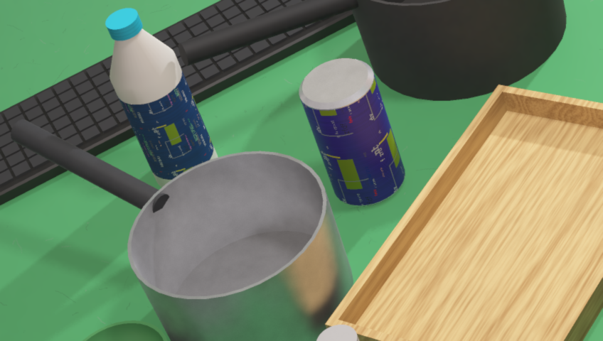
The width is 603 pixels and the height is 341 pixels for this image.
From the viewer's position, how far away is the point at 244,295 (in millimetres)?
1277

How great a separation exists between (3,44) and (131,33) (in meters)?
0.413

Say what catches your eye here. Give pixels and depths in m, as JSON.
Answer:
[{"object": "bottle", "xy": [156, 99], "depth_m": 1.468}, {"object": "can", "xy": [353, 131], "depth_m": 1.390}]

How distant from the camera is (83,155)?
143.4cm

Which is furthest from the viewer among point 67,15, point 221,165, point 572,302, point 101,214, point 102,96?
point 67,15

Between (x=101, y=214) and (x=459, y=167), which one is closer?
(x=459, y=167)

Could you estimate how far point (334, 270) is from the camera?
133.4cm

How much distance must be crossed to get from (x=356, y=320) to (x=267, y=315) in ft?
0.283

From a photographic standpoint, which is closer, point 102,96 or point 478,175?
point 478,175

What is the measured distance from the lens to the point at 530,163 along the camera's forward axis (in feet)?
4.684

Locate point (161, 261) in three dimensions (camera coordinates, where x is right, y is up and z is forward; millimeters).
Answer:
(-120, -78, 1407)

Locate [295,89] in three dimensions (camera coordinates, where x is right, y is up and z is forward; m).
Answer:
(-0.006, 0.079, 1.604)

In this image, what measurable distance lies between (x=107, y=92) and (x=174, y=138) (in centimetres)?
18.7

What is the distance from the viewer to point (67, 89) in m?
1.684

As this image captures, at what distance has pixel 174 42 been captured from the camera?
169.8cm

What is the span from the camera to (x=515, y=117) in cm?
147.8

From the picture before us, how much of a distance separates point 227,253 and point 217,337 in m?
0.150

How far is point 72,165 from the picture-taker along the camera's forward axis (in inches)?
56.48
